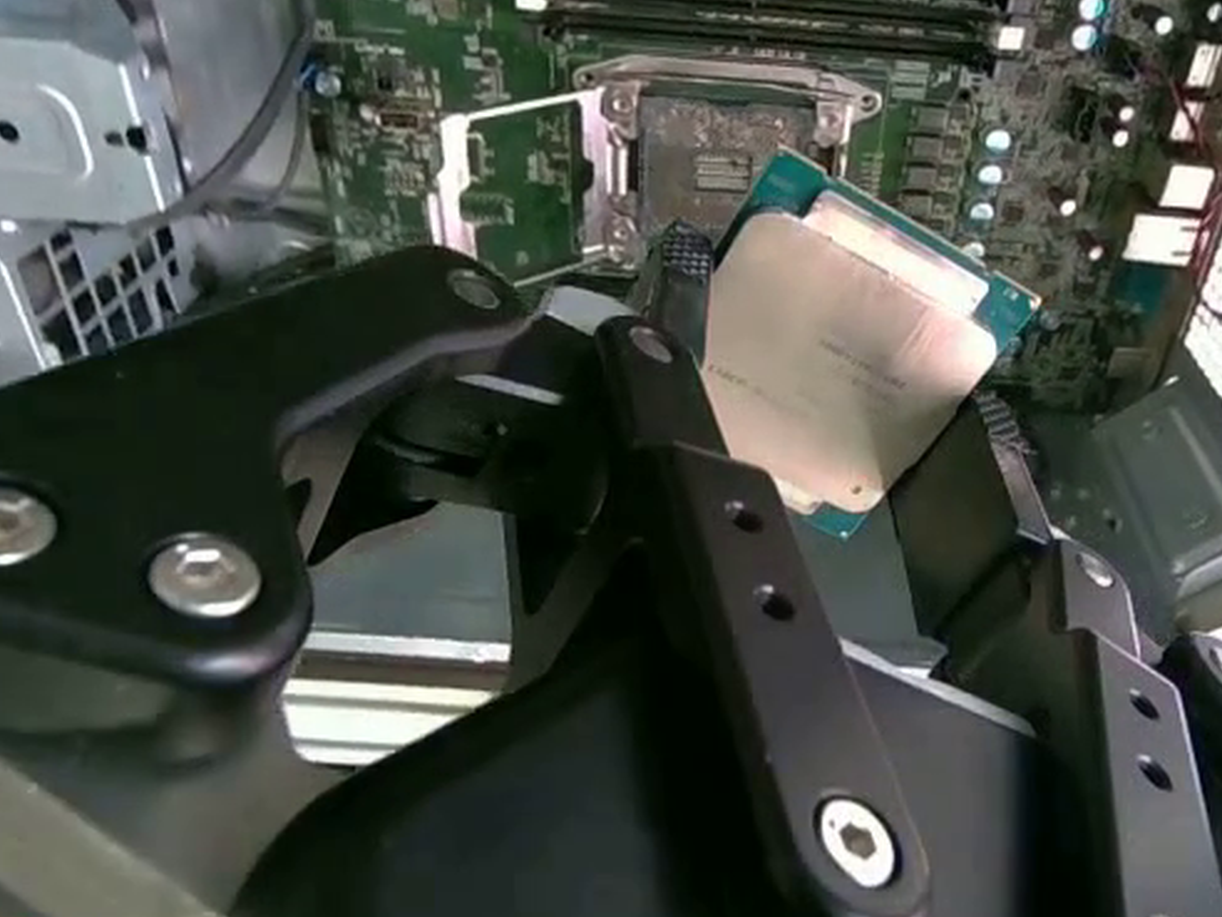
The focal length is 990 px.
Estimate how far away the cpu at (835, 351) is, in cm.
15.3
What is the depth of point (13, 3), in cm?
26.8
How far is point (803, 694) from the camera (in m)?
0.071
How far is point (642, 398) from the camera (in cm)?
10.0
